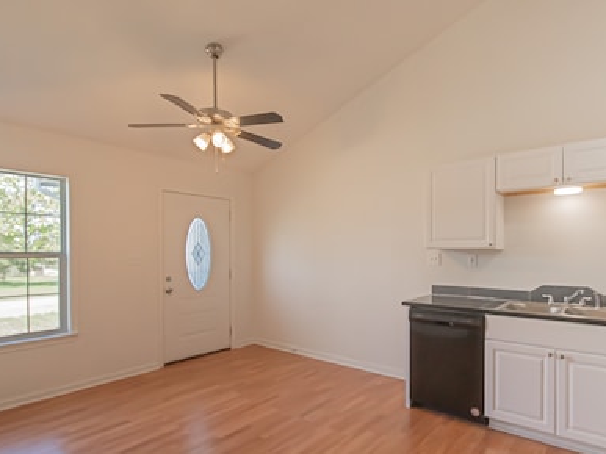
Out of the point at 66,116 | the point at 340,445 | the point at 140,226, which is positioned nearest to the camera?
the point at 340,445

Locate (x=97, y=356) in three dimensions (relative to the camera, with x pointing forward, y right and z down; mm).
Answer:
(4075, -2096, 1378)

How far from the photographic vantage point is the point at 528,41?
125 inches

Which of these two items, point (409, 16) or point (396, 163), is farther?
point (396, 163)

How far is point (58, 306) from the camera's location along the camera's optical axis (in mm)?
3983

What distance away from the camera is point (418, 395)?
3.00 metres

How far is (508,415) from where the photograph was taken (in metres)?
2.52

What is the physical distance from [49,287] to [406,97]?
407 centimetres

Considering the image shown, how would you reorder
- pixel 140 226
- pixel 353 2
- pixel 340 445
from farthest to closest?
1. pixel 140 226
2. pixel 353 2
3. pixel 340 445

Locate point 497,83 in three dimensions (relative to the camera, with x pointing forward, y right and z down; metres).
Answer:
(3.34, 1.80, -1.29)

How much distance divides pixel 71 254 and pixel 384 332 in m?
3.30

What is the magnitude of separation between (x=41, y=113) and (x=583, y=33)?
4.63 meters

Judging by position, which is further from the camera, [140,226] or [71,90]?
[140,226]

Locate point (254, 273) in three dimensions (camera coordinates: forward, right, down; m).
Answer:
(5.60, -0.66, 0.71)

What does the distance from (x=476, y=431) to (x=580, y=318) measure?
3.76 ft

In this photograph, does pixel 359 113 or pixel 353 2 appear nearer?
pixel 353 2

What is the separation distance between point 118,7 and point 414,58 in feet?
8.66

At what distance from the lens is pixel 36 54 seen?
305 centimetres

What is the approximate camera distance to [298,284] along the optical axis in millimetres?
4989

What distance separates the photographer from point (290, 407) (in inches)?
125

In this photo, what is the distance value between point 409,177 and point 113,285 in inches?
133

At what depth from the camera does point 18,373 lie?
3599 mm

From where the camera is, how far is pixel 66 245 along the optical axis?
4004mm
